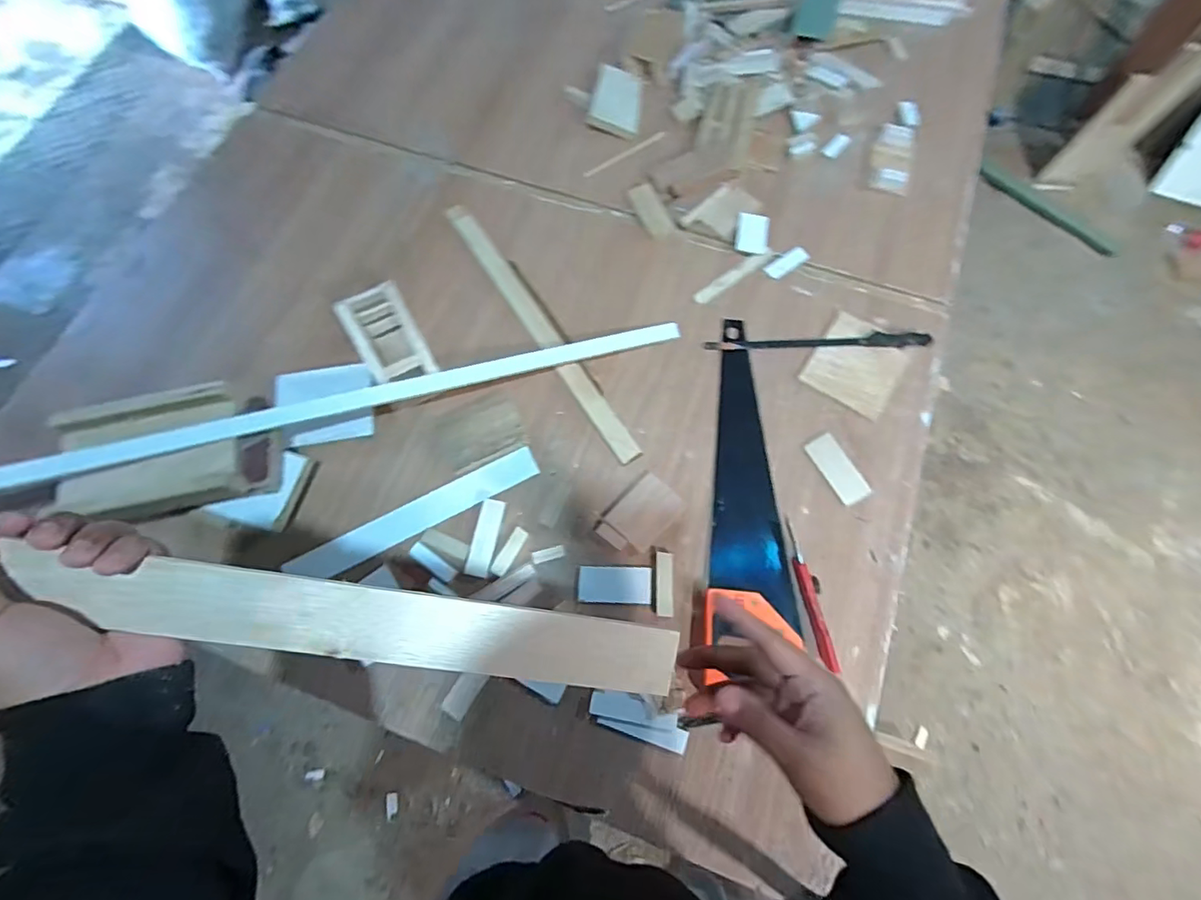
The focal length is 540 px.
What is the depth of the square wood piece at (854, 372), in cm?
77.0
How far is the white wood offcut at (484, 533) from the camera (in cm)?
67.9
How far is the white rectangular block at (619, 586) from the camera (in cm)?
66.9
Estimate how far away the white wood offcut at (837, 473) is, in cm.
71.8
